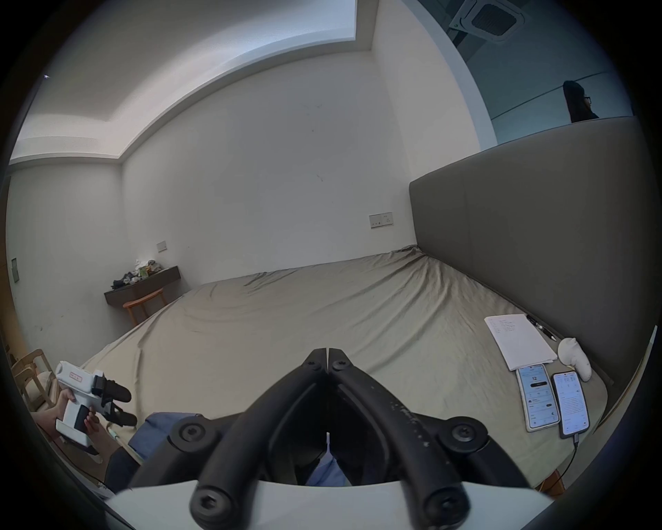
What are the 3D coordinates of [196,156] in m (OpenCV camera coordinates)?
(-1.250, -1.009, 1.351)

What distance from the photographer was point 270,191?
1416mm

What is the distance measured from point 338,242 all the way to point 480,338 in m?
1.205

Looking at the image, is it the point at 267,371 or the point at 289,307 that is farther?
the point at 289,307

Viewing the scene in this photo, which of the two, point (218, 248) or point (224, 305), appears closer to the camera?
point (224, 305)

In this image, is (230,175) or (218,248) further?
(218,248)

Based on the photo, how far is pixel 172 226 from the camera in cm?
153.5

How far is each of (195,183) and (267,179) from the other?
29.69 inches

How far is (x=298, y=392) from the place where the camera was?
67mm

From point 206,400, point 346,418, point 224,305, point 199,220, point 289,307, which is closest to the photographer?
point 346,418

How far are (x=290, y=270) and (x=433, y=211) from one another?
3.585ft

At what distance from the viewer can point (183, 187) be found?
142.9cm

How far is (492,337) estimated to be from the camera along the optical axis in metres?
0.371

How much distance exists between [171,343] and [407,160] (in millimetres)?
1846

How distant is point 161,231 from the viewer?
1.557 m

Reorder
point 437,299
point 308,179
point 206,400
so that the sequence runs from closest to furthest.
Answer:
1. point 206,400
2. point 437,299
3. point 308,179

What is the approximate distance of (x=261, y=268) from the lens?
5.183ft

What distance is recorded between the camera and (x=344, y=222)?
1444 millimetres

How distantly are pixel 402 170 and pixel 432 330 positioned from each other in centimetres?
124.6

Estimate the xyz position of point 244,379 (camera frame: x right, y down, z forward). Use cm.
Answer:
(-23.1, 30.3, 43.4)

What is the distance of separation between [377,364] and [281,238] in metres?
1.275

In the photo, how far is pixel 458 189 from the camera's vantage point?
665 millimetres

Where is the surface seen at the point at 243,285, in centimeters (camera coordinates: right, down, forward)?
(-63.7, 14.3, 133.4)
